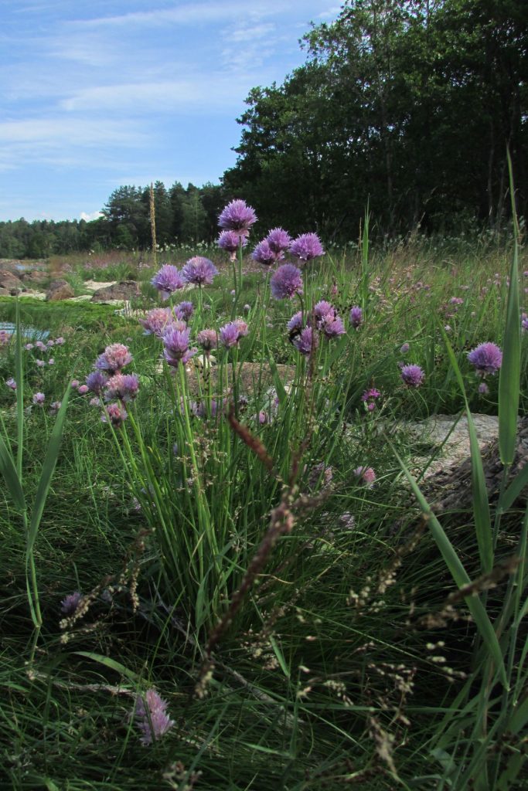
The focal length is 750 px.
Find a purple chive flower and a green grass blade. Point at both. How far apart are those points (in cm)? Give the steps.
Purple chive flower: pixel (152, 717), depth ~ 55.9 cm
Green grass blade: pixel (510, 357), depth ~ 54.6 cm
Offset across the image ~ 37.4 cm
Depth offset = 55.9 - 54.6 = 1.3 cm
Distance = sqrt(offset across the image**2 + depth offset**2) = sqrt(37.4**2 + 1.3**2) = 37.4 cm
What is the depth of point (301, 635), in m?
0.67
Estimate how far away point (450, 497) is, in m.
0.82
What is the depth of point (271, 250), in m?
0.80
